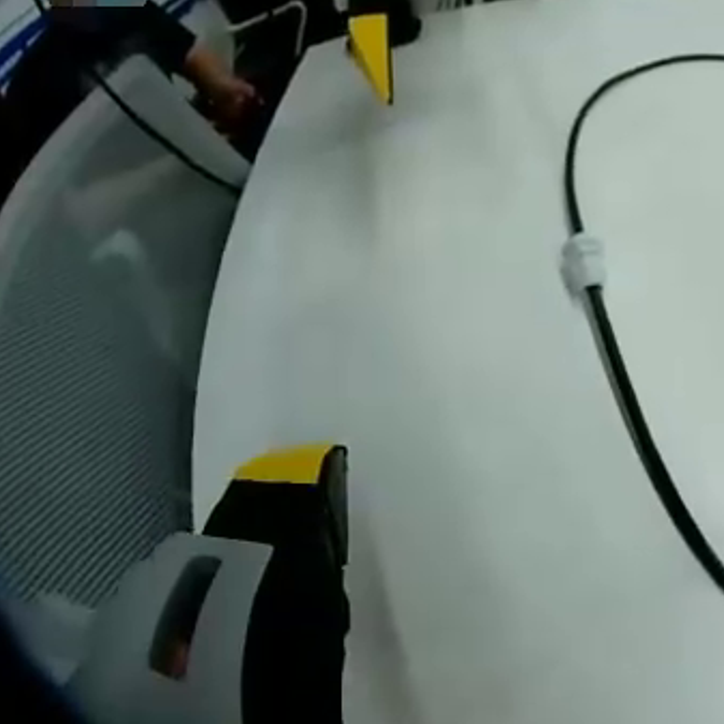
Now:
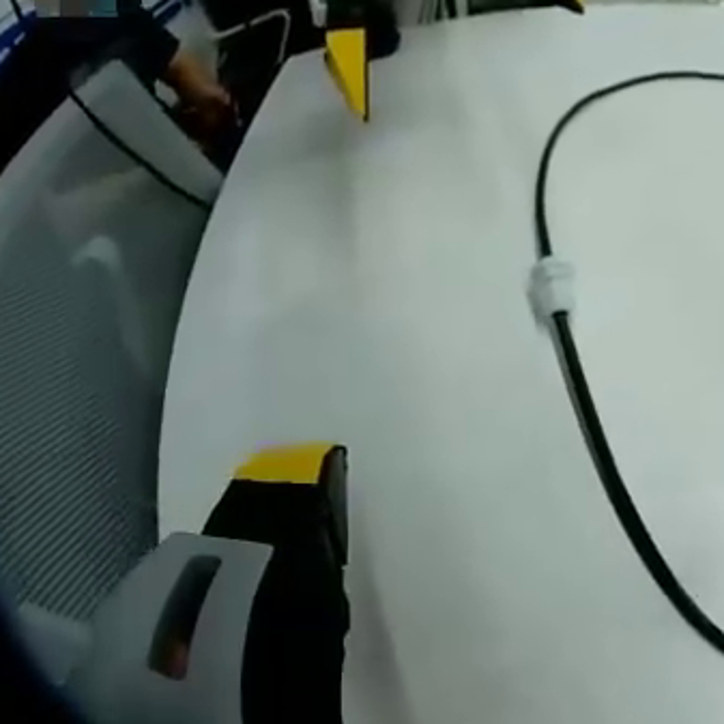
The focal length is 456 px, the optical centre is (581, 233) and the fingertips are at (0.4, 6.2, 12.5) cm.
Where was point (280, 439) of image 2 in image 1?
[291, 435]
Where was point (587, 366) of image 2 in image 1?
[620, 338]
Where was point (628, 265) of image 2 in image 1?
[657, 241]
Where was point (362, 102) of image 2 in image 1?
[386, 87]
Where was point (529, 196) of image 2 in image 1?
[558, 175]
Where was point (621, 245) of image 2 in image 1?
[650, 222]
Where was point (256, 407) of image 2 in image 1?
[282, 397]
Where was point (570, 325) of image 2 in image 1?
[603, 298]
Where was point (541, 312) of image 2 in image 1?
[574, 286]
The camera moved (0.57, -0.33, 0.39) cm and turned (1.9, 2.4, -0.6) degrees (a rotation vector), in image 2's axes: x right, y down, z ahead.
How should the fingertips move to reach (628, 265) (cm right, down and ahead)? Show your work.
In image 1: (657, 241)
Lens distortion: small
Without the rotation = (657, 241) rotated by (-1.9, -2.4, 0.6) degrees = (637, 257)
Shift in x = 637 − 628 = 9 px, too small to triangulate
Depth by eye ≈ 26.8 cm
Right of the camera = (x − centre x) × depth ÷ focal length = (628 − 581) × 26.8 ÷ 456 = 2.8 cm
Down from the camera = (y − centre y) × depth ÷ focal length = (265 − 233) × 26.8 ÷ 456 = 1.9 cm
From the fingertips = (right, down, depth) − fingertips = (2.8, 1.9, 26.8) − (0.4, 6.2, 12.5) = (2.4, -4.3, 14.3) cm
Between the fingers? no
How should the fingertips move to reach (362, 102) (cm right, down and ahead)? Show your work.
In image 1: (386, 87)
Lens distortion: too large to triangulate
Depth by eye ≈ 20.4 cm
Right of the camera ≈ -11.1 cm
Down from the camera ≈ -6.7 cm
From the fingertips = (right, down, depth) − fingertips = (-11.1, -6.7, 20.4) − (0.4, 6.2, 12.5) = (-11.5, -12.9, 7.9) cm
Between the fingers? no
